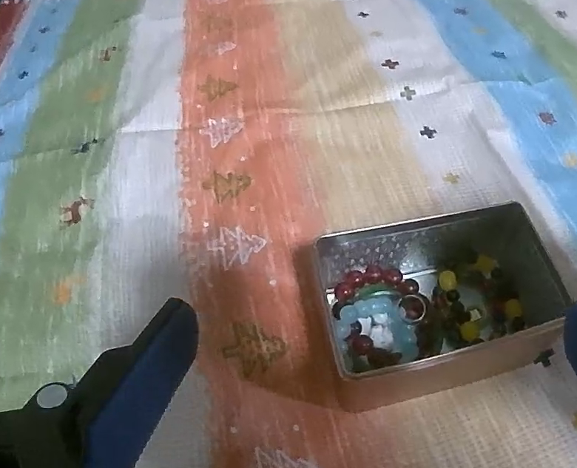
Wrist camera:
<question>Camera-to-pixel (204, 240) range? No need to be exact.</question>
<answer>Approx. 34 centimeters</answer>
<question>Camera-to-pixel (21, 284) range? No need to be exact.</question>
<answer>Approx. 33 centimeters</answer>
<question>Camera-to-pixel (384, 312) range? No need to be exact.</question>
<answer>Approx. 30 centimeters</answer>
